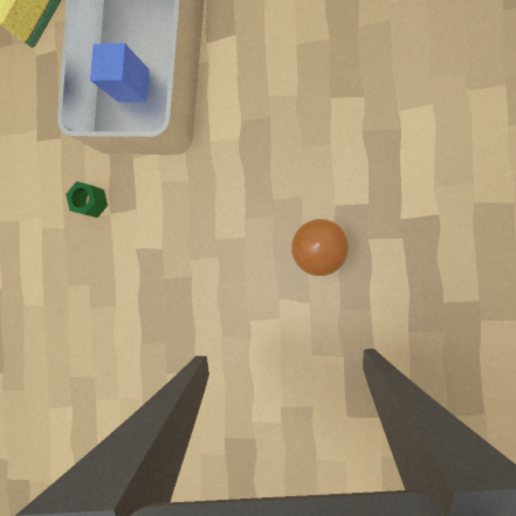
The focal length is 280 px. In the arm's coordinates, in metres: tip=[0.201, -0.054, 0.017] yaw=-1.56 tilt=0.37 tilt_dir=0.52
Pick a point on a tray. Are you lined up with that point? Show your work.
Tray: at (152, 46)
Where the gripper would land: (301, 337)
Offset right in the picture ≈ -0.116 m
Offset up in the picture ≈ 0.243 m
Picture right, in the arm's axes = (cos(yaw), sin(yaw)) = (cos(-1.56), sin(-1.56)) = (0.011, -1.000)
Picture up, in the arm's axes = (-sin(yaw), cos(yaw)) = (1.000, 0.011)
Move = offset right × picture right + offset up × picture up = -0.116 × (0.011, -1.000) + 0.243 × (1.000, 0.011) = (0.242, 0.119) m
New position = tip + move = (0.201, -0.054) + (0.242, 0.119) = (0.443, 0.065) m
Distance to move = √(0.242² + 0.119²) = 0.270 m
Lined up (within 0.02 m)? 0.270 ≥ 0.02, so no
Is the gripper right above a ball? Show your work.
Ball: at (320, 247)
Where the gripper would land: (301, 337)
Offset right in the picture ≈ 0.020 m
Offset up in the picture ≈ 0.065 m
Picture right, in the arm's axes = (cos(yaw), sin(yaw)) = (cos(-1.56), sin(-1.56)) = (0.011, -1.000)
Picture up, in the arm's axes = (-sin(yaw), cos(yaw)) = (1.000, 0.011)
Move = offset right × picture right + offset up × picture up = 0.020 × (0.011, -1.000) + 0.065 × (1.000, 0.011) = (0.065, -0.019) m
New position = tip + move = (0.201, -0.054) + (0.065, -0.019) = (0.266, -0.073) m
Distance to move = √(0.065² + (-0.019)²) = 0.068 m
Lined up (within 0.02 m)? 0.068 ≥ 0.02, so no
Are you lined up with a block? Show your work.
Block: at (119, 73)
Where the gripper would land: (301, 337)
Offset right in the picture ≈ -0.125 m
Offset up in the picture ≈ 0.203 m
Picture right, in the arm's axes = (cos(yaw), sin(yaw)) = (cos(-1.56), sin(-1.56)) = (0.011, -1.000)
Picture up, in the arm's axes = (-sin(yaw), cos(yaw)) = (1.000, 0.011)
Move = offset right × picture right + offset up × picture up = -0.125 × (0.011, -1.000) + 0.203 × (1.000, 0.011) = (0.202, 0.127) m
New position = tip + move = (0.201, -0.054) + (0.202, 0.127) = (0.403, 0.073) m
Distance to move = √(0.202² + 0.127²) = 0.239 m
Lined up (within 0.02 m)? 0.239 ≥ 0.02, so no
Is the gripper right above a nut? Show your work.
Nut: at (81, 197)
Where the gripper would land: (301, 337)
Offset right in the picture ≈ -0.188 m
Offset up in the picture ≈ 0.122 m
Picture right, in the arm's axes = (cos(yaw), sin(yaw)) = (cos(-1.56), sin(-1.56)) = (0.011, -1.000)
Picture up, in the arm's axes = (-sin(yaw), cos(yaw)) = (1.000, 0.011)
Move = offset right × picture right + offset up × picture up = -0.188 × (0.011, -1.000) + 0.122 × (1.000, 0.011) = (0.120, 0.189) m
New position = tip + move = (0.201, -0.054) + (0.120, 0.189) = (0.321, 0.135) m
Distance to move = √(0.120² + 0.189²) = 0.224 m
Lined up (within 0.02 m)? 0.224 ≥ 0.02, so no
